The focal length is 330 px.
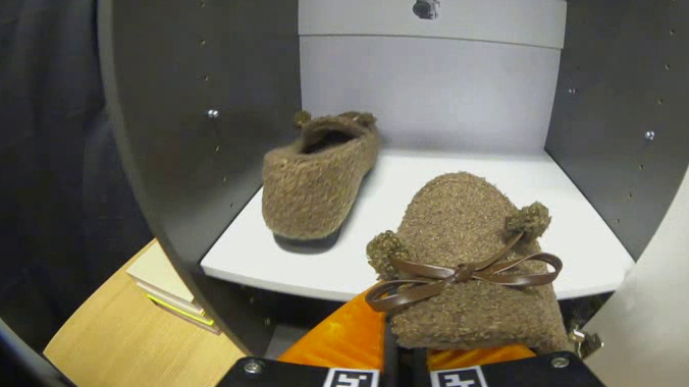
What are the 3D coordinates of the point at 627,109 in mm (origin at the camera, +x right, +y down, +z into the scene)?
(232, -71, 195)

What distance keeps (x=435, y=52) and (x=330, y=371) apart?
0.387 metres

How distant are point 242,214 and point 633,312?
32.8 cm

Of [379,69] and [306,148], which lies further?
[379,69]

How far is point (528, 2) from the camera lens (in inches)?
11.32

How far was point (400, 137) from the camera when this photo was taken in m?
0.431

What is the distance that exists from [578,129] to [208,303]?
0.409 metres

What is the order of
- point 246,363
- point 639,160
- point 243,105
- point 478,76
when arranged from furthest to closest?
point 478,76 > point 243,105 > point 639,160 > point 246,363

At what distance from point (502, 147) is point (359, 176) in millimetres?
243

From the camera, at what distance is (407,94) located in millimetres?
394

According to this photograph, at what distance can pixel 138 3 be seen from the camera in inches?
5.26

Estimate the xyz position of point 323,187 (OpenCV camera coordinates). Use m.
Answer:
(-0.014, -0.004, 0.223)

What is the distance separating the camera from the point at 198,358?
43.8 centimetres

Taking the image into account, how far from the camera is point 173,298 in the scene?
1.411 feet

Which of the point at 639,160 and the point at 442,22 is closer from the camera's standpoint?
the point at 639,160

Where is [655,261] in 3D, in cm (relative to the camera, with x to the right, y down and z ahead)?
(19.2, 6.3, 14.1)

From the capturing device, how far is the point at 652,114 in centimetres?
16.0

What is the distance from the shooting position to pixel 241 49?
25.9cm

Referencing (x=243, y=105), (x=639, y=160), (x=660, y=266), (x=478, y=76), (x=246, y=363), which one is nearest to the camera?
(x=246, y=363)

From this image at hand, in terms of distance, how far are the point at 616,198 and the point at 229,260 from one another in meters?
0.323

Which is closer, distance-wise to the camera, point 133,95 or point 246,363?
point 246,363

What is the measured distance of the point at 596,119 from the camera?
0.818 ft

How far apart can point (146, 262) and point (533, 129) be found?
0.647 metres
